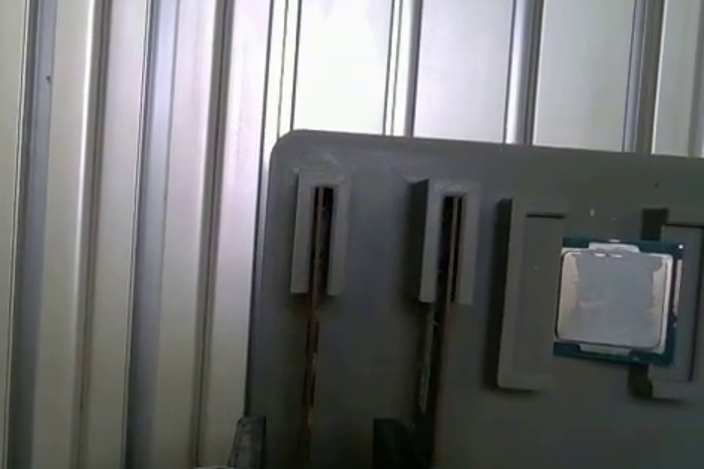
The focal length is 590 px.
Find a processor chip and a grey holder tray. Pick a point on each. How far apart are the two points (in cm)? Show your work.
Processor chip: at (618, 296), depth ≈ 17.7 cm
Grey holder tray: at (443, 239), depth ≈ 17.1 cm
Gap across the image ≈ 5.8 cm
Depth gap = 17.7 - 17.1 = 0.6 cm
Total distance = √(gap across the image² + depth gap²) = √(5.8² + 0.6²) = 5.8 cm
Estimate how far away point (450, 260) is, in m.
0.167
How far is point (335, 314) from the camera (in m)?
0.186
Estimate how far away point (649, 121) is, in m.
0.190
